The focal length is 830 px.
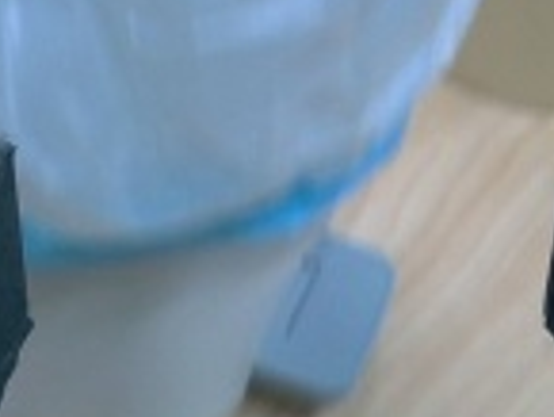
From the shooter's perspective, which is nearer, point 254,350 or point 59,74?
point 59,74

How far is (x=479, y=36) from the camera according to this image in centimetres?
42.6

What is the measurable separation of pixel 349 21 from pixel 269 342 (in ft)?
0.49

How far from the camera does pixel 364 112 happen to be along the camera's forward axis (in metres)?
0.18

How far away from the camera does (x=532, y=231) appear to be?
0.39 m

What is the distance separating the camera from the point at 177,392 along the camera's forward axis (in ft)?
0.81

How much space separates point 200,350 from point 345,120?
0.294 ft

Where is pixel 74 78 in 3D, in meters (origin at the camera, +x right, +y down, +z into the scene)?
(-0.034, -0.022, 0.138)

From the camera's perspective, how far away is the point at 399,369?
31.8 cm

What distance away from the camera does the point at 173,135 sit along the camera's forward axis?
14.8 cm

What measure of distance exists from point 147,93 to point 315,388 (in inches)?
6.12

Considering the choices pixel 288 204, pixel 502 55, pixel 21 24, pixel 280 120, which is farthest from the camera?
pixel 502 55

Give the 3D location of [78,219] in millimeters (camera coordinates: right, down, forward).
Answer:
(-37, 2, 151)

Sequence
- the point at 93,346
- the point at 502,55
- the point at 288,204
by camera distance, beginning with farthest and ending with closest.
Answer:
the point at 502,55, the point at 93,346, the point at 288,204

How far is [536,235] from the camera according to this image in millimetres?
384

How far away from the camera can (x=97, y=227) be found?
153mm

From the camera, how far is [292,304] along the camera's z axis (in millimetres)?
292

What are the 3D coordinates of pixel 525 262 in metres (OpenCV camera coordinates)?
(0.109, 0.024, 0.370)

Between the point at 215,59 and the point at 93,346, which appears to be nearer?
the point at 215,59

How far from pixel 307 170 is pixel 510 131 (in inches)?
11.43

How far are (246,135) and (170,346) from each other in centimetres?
8.8

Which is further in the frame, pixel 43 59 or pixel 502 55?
pixel 502 55
